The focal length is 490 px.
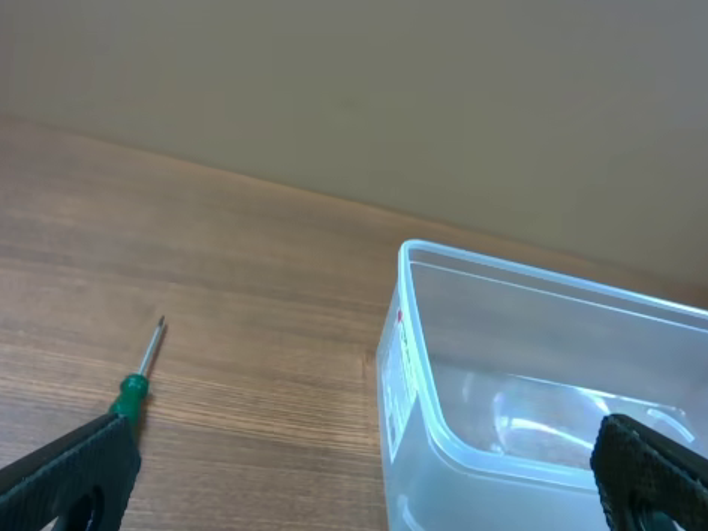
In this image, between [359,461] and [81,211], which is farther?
[81,211]

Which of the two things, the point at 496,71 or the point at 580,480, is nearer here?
the point at 580,480

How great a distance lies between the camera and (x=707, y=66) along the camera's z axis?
0.540 meters

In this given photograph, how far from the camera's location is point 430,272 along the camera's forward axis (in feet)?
1.128

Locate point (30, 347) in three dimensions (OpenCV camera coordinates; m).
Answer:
(-0.197, 0.050, 0.300)

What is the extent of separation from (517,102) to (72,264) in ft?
1.594

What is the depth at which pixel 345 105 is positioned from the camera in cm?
56.4

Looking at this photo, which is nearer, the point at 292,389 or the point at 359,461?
the point at 359,461

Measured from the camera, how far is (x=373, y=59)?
53.8 centimetres

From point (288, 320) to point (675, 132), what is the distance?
0.530 meters

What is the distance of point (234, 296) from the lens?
1.295 feet

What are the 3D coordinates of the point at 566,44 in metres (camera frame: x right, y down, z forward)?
(0.236, -0.246, 0.528)

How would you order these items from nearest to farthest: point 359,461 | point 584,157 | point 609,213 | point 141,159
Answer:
point 359,461 < point 141,159 < point 584,157 < point 609,213

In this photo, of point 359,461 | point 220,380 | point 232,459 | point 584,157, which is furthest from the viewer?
point 584,157

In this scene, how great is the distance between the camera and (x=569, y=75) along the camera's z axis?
54.6 cm

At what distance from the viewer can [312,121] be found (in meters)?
0.573

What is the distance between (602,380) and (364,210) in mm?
331

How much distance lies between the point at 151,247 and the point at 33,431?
0.636ft

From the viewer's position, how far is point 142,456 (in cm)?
26.0

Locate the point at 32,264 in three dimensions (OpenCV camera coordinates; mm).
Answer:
(-238, -1, 364)

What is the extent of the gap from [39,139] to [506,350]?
0.526 meters

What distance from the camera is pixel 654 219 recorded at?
64.4 centimetres

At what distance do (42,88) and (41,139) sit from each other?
64 mm
